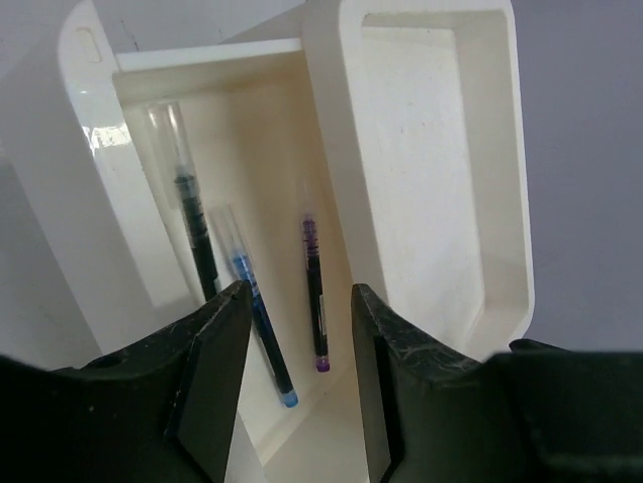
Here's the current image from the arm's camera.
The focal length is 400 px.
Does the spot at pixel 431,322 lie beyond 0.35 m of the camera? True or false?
False
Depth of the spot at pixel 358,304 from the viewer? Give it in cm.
Approximately 12.7 cm
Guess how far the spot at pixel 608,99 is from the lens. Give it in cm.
Approximately 44.6 cm
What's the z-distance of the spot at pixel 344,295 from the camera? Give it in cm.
Approximately 30.5 cm
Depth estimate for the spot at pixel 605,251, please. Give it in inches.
Approximately 19.5 in
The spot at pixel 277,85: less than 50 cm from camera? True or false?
True
